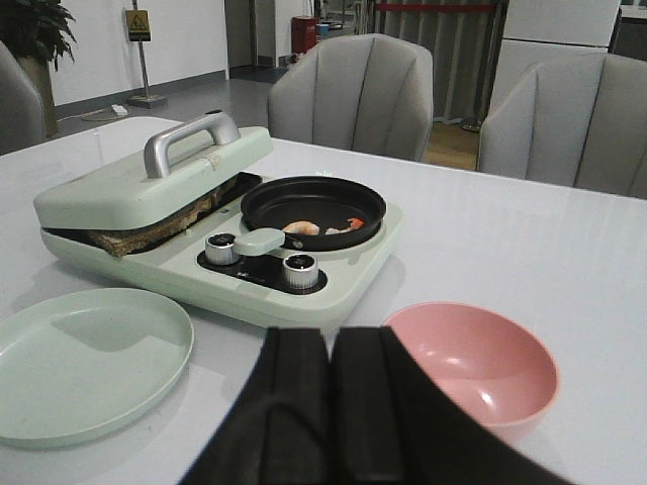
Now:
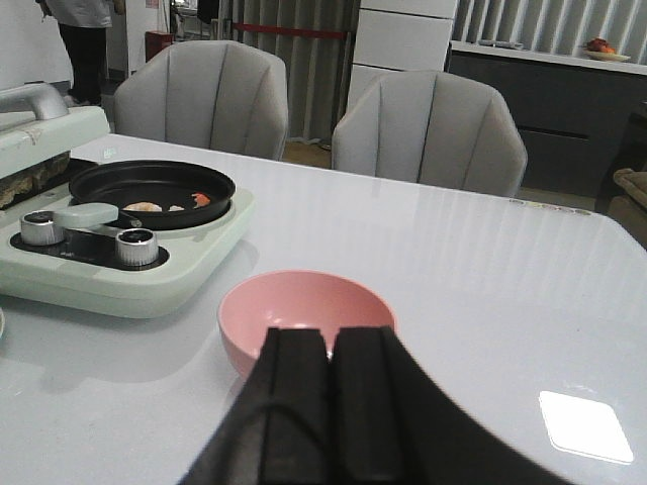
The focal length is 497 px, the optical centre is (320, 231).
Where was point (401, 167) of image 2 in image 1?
[558, 164]
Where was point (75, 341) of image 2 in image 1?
[248, 351]
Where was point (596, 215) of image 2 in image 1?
out of view
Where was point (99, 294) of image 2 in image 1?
[269, 314]
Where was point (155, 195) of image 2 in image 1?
[312, 211]
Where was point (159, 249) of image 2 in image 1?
[319, 272]
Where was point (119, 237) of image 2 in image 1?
[286, 262]
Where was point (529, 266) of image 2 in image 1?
out of view
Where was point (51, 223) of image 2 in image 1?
[229, 246]
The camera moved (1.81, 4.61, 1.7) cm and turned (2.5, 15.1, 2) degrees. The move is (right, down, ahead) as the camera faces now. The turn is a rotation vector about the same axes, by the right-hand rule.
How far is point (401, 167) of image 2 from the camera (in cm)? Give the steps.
Same point in image 1: (558, 164)
Lens distortion: small
Without the rotation = (558, 164) rotated by (-2.5, -15.1, -2) degrees = (409, 185)
Parallax in y = 185 − 167 = 18 px
Pixels from centre = 185 − 231 = -46 px
Depth = (focal length × move down − pixels from centre × move ahead) ÷ parallax = (497 × 4.61 − (-46) × 1.7) ÷ 18 = (2291.17 − (-78.2)) ÷ 18 = 2369.37 ÷ 18 = 131.6 cm
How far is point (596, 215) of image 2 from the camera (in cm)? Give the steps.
Same point in image 1: out of view, so can't triangulate
Depth ≈ 85.4 cm
